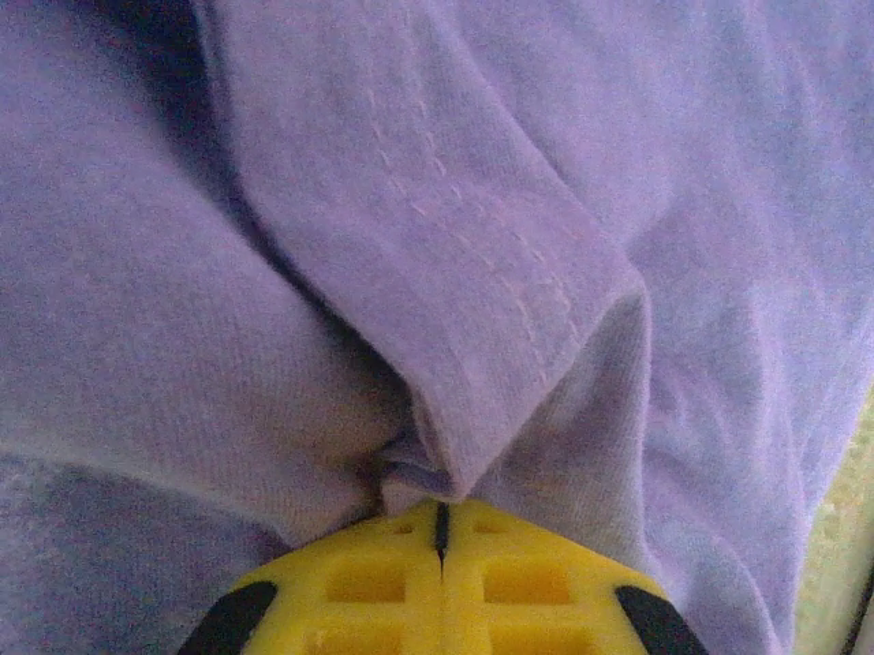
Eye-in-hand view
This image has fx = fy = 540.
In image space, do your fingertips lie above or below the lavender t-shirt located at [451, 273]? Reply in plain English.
The fingertips appear below the lavender t-shirt located at [451, 273] in the camera image.
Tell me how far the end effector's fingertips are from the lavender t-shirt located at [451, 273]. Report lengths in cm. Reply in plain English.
Straight-line range from the fingertips to the lavender t-shirt located at [451, 273]: 4.3 cm.
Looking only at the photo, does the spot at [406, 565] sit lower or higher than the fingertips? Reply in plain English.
The spot at [406, 565] is lower in the photo.
